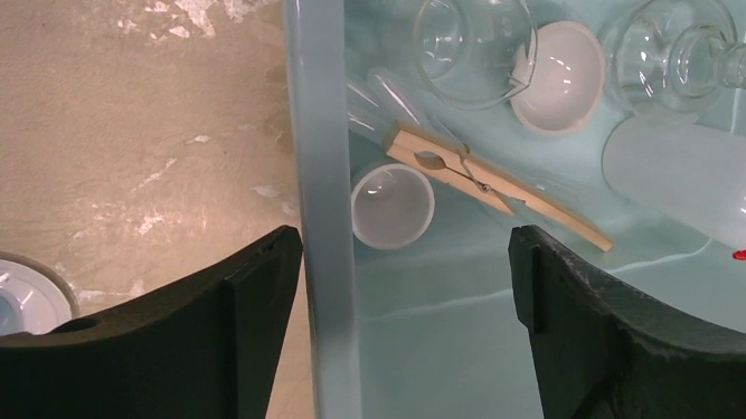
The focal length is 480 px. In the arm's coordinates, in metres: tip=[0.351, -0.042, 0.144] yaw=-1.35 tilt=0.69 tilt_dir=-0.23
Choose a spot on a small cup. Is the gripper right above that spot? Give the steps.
Small cup: pixel (394, 205)
Spot straight below the gripper: (344, 153)
Error right in the image ≈ 0.023 m
Error up in the image ≈ -0.028 m
Image right, in the arm's axes = (cos(yaw), sin(yaw)) = (cos(-1.35), sin(-1.35)) = (0.219, -0.976)
Image up, in the arm's axes = (-sin(yaw), cos(yaw)) = (0.976, 0.219)
Move = error right × image right + error up × image up = 0.023 × (0.219, -0.976) + (-0.028) × (0.976, 0.219) = (-0.022, -0.029) m
Target = tip + move = (0.351, -0.042) + (-0.022, -0.029) = (0.329, -0.071) m
Length of the move = √((-0.022)² + (-0.029)²) = 0.036 m
Lined up (within 0.02 m)? 0.036 ≥ 0.02, so no
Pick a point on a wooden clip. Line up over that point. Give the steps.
Wooden clip: pixel (492, 187)
Spot straight below the gripper: (344, 153)
Error right in the image ≈ 0.074 m
Error up in the image ≈ -0.018 m
Image right, in the arm's axes = (cos(yaw), sin(yaw)) = (cos(-1.35), sin(-1.35)) = (0.219, -0.976)
Image up, in the arm's axes = (-sin(yaw), cos(yaw)) = (0.976, 0.219)
Move = error right × image right + error up × image up = 0.074 × (0.219, -0.976) + (-0.018) × (0.976, 0.219) = (-0.001, -0.076) m
Target = tip + move = (0.351, -0.042) + (-0.001, -0.076) = (0.350, -0.118) m
Length of the move = √((-0.001)² + (-0.076)²) = 0.076 m
Lined up to begin with (within 0.02 m)? 0.076 ≥ 0.02, so no
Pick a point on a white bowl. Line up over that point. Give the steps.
White bowl: pixel (558, 76)
Spot straight below the gripper: (344, 153)
Error right in the image ≈ 0.125 m
Error up in the image ≈ 0.040 m
Image right, in the arm's axes = (cos(yaw), sin(yaw)) = (cos(-1.35), sin(-1.35)) = (0.219, -0.976)
Image up, in the arm's axes = (-sin(yaw), cos(yaw)) = (0.976, 0.219)
Move = error right × image right + error up × image up = 0.125 × (0.219, -0.976) + 0.040 × (0.976, 0.219) = (0.066, -0.113) m
Target = tip + move = (0.351, -0.042) + (0.066, -0.113) = (0.417, -0.155) m
Length of the move = √(0.066² + (-0.113)²) = 0.131 m
Lined up to begin with (within 0.02 m)? 0.131 ≥ 0.02, so no
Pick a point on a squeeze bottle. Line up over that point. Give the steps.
Squeeze bottle: pixel (705, 186)
Spot straight below the gripper: (344, 153)
Error right in the image ≈ 0.175 m
Error up in the image ≈ -0.014 m
Image right, in the arm's axes = (cos(yaw), sin(yaw)) = (cos(-1.35), sin(-1.35)) = (0.219, -0.976)
Image up, in the arm's axes = (-sin(yaw), cos(yaw)) = (0.976, 0.219)
Move = error right × image right + error up × image up = 0.175 × (0.219, -0.976) + (-0.014) × (0.976, 0.219) = (0.025, -0.174) m
Target = tip + move = (0.351, -0.042) + (0.025, -0.174) = (0.376, -0.216) m
Length of the move = √(0.025² + (-0.174)²) = 0.176 m
Lined up to begin with (within 0.02 m)? 0.176 ≥ 0.02, so no
